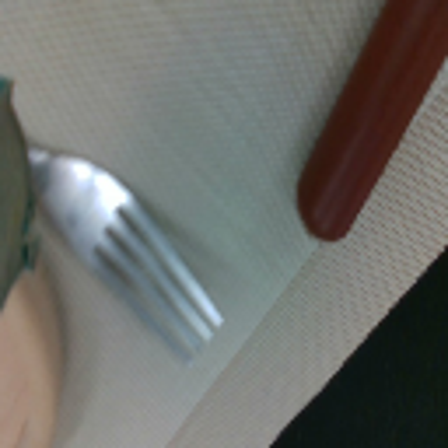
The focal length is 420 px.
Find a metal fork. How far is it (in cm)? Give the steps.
Pixel: (106, 225)
Opposite edges: (92, 266), (152, 218)
Apparent size = √((152 − 92)² + (266 − 218)²) = 77 px
True size ≈ 2.5 cm
Depth = focal length × true size ÷ apparent size = 420 × 2.5 ÷ 77 = 13.6 cm
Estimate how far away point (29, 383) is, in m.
0.141
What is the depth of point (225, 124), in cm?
11.9
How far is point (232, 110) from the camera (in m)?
0.117
